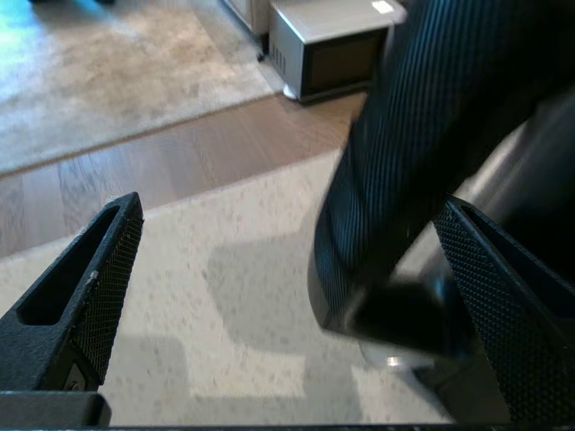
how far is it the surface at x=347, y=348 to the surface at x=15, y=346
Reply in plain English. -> I'd say 157 mm.
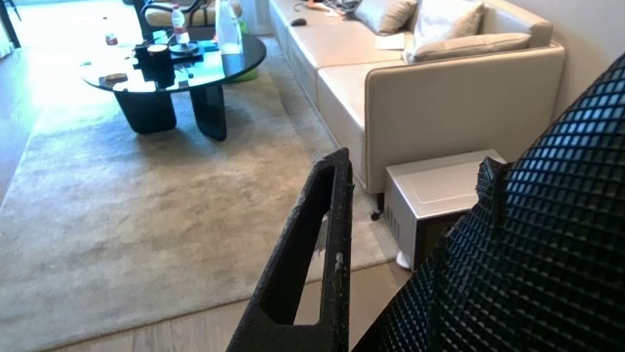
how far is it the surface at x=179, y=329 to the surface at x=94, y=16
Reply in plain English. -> I'd say 3762 mm.
